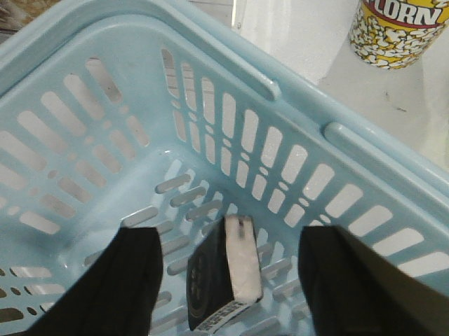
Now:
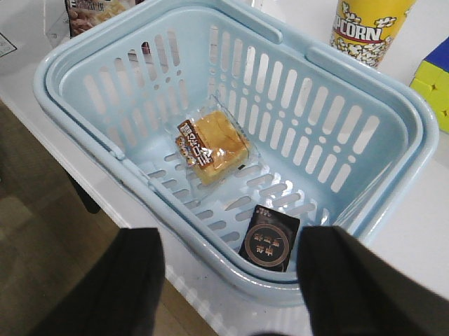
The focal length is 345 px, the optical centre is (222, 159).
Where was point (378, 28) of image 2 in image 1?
[437, 8]
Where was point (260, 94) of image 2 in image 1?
[249, 154]
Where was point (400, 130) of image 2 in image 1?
out of view
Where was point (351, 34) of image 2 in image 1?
[391, 15]
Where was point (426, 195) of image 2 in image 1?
out of view
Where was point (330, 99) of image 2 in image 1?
[367, 204]
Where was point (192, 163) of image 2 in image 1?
hidden
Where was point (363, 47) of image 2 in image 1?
[409, 34]
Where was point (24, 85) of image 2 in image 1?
out of view
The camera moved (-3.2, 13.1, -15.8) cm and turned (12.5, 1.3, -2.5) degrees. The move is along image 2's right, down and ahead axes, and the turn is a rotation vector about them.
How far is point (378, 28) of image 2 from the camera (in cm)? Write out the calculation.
In image 1: (437, 8)
Lens distortion: small
With the camera's turn undone = (437, 8) rotated by (-12.5, -1.3, 2.5) degrees = (417, 101)
Shift in y = 101 − 28 = 73 px
Pixels from centre = 101 − 159 = -58 px
Depth = (focal length × move down − pixels from centre × move ahead) ÷ shift = (345 × 13.1 − (-58) × (-15.8)) ÷ 73 = (4519.5 − 916.4) ÷ 73 = 3603.1 ÷ 73 = 49.4 cm
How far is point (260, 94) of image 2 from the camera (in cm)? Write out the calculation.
In image 1: (249, 154)
Lens distortion: small
With the camera's turn undone = (249, 154) rotated by (-12.5, -1.3, 2.5) degrees = (240, 231)
Shift in y = 231 − 94 = 137 px
Pixels from centre = 231 − 159 = 72 px
Depth = (focal length × move down − pixels from centre × move ahead) ÷ shift = (345 × 13.1 − 72 × (-15.8)) ÷ 137 = (4519.5 − (-1137.6)) ÷ 137 = 5657.1 ÷ 137 = 41.3 cm
